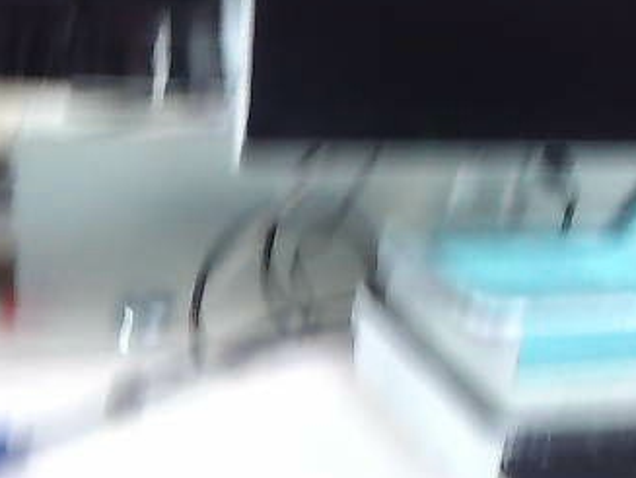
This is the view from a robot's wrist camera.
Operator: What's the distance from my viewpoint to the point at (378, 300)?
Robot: 0.589 meters
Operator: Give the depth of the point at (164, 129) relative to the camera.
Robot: 0.566 meters
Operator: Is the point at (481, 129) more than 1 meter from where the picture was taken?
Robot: Nope
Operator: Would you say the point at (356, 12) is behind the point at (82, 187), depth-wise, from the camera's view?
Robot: Nope
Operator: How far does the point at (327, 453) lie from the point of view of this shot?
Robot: 0.495 meters
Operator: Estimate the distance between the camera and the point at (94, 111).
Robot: 0.601 meters
